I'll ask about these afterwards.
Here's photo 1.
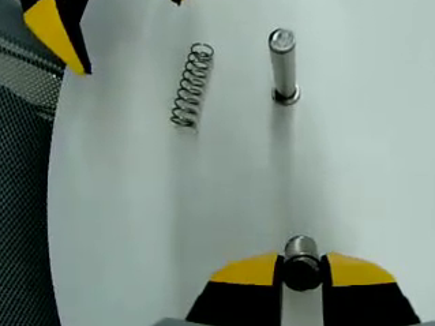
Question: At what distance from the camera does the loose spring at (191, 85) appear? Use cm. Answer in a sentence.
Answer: The scene depth at the loose spring at (191, 85) is 17.9 centimeters.

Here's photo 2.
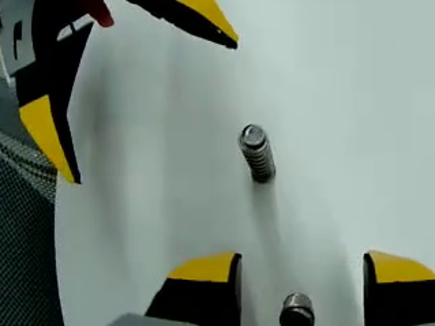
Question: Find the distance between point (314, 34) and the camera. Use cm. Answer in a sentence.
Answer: The camera sees point (314, 34) at a depth of 23.0 centimeters.

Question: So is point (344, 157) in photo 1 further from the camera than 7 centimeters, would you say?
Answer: yes

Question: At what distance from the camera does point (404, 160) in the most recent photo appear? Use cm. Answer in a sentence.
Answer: Looking through the camera, point (404, 160) in the most recent photo is about 17.0 centimeters away.

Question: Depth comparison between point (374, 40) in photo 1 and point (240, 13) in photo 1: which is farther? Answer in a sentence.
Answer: Of point (374, 40) in photo 1 and point (240, 13) in photo 1, the one farther from the camera is point (240, 13) in photo 1.

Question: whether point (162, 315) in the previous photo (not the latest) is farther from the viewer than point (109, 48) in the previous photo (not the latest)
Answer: no

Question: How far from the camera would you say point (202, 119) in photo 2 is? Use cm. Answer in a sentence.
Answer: The camera sees point (202, 119) in photo 2 at a depth of 22.2 centimeters.

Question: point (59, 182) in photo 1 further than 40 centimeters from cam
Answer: no

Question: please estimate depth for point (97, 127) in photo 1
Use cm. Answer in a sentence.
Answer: From where the picture was taken, point (97, 127) in photo 1 is about 19.5 centimeters away.

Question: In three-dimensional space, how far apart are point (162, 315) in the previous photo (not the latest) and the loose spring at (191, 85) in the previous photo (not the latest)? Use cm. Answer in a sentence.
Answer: Going straight from point (162, 315) in the previous photo (not the latest) to the loose spring at (191, 85) in the previous photo (not the latest) covers 14.6 centimeters.

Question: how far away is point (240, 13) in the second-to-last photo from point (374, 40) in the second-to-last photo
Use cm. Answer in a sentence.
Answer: Measured point to point, point (374, 40) in the second-to-last photo and point (240, 13) in the second-to-last photo are 9.5 centimeters apart.

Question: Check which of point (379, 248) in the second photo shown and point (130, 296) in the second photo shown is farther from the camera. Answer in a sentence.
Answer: Of point (379, 248) in the second photo shown and point (130, 296) in the second photo shown, the one with the larger depth is point (130, 296) in the second photo shown.

